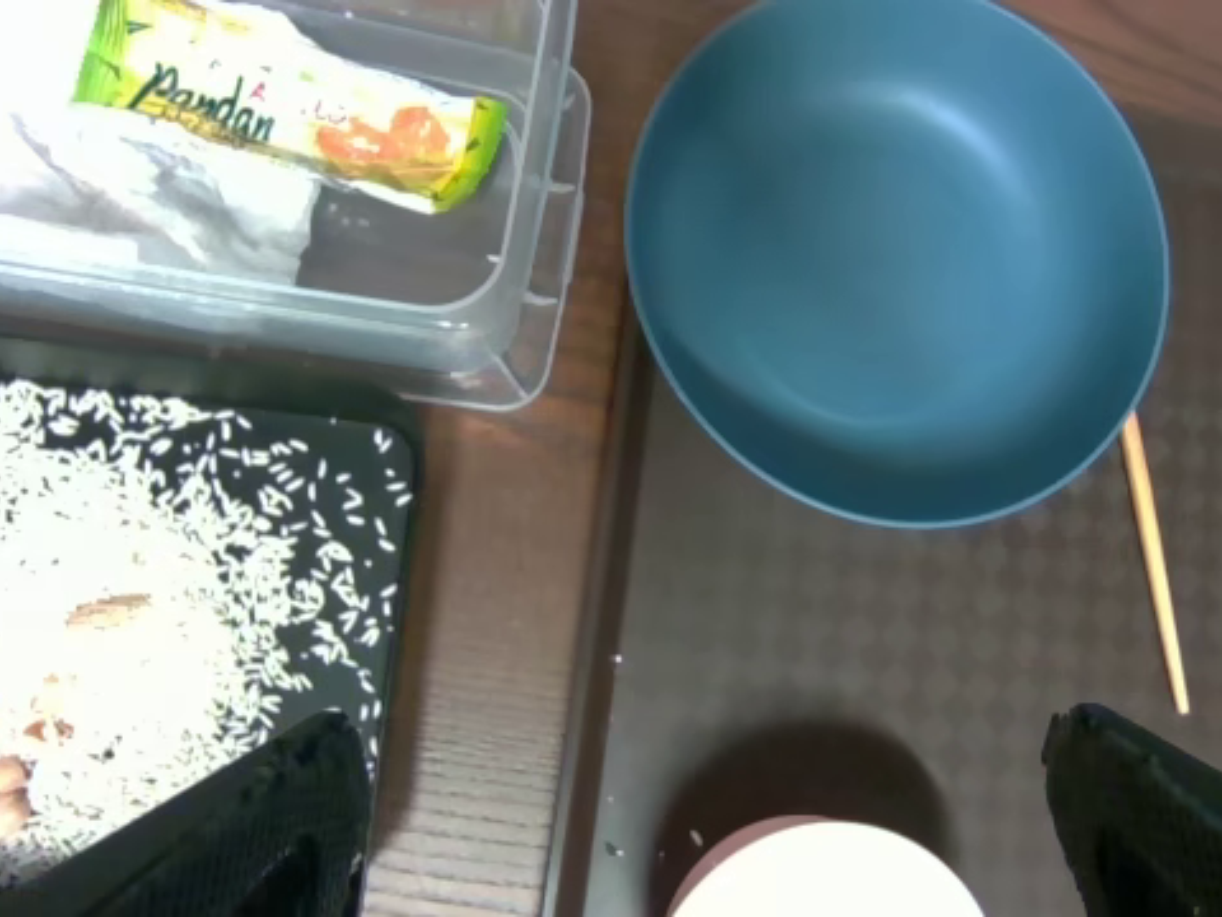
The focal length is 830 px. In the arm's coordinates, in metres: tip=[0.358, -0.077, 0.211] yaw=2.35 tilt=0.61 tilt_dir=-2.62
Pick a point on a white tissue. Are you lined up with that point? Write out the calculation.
White tissue: at (52, 179)
Where the gripper would land if it went straight down: (594, 628)
Error right in the image: about -0.183 m
Error up in the image: about 0.145 m
Image right, in the arm's axes = (cos(yaw), sin(yaw)) = (cos(2.35), sin(2.35)) = (-0.703, 0.711)
Image up, in the arm's axes = (-sin(yaw), cos(yaw)) = (-0.711, -0.703)
Move = error right * image right + error up * image up = -0.183 * (-0.703, 0.711) + 0.145 * (-0.711, -0.703) = (0.026, -0.232) m
Target = tip + move = (0.358, -0.077) + (0.026, -0.232) = (0.384, -0.309) m
Distance to move = sqrt(0.026^2 + (-0.232)^2) = 0.233 m
Lined up (within 0.02 m)? 0.233 >= 0.02, so no
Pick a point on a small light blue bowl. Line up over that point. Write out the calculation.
Small light blue bowl: at (902, 253)
Where the gripper would land if it went straight down: (594, 628)
Error right in the image: about 0.122 m
Error up in the image: about 0.152 m
Image right, in the arm's axes = (cos(yaw), sin(yaw)) = (cos(2.35), sin(2.35)) = (-0.703, 0.711)
Image up, in the arm's axes = (-sin(yaw), cos(yaw)) = (-0.711, -0.703)
Move = error right * image right + error up * image up = 0.122 * (-0.703, 0.711) + 0.152 * (-0.711, -0.703) = (-0.194, -0.020) m
Target = tip + move = (0.358, -0.077) + (-0.194, -0.020) = (0.164, -0.097) m
Distance to move = sqrt((-0.194)^2 + (-0.020)^2) = 0.195 m
Lined up before the move (within 0.02 m)? 0.195 >= 0.02, so no
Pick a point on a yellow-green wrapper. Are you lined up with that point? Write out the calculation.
Yellow-green wrapper: at (199, 64)
Where the gripper would land if it went straight down: (594, 628)
Error right in the image: about -0.144 m
Error up in the image: about 0.194 m
Image right, in the arm's axes = (cos(yaw), sin(yaw)) = (cos(2.35), sin(2.35)) = (-0.703, 0.711)
Image up, in the arm's axes = (-sin(yaw), cos(yaw)) = (-0.711, -0.703)
Move = error right * image right + error up * image up = -0.144 * (-0.703, 0.711) + 0.194 * (-0.711, -0.703) = (-0.037, -0.239) m
Target = tip + move = (0.358, -0.077) + (-0.037, -0.239) = (0.321, -0.316) m
Distance to move = sqrt((-0.037)^2 + (-0.239)^2) = 0.242 m
Lined up (within 0.02 m)? 0.242 >= 0.02, so no
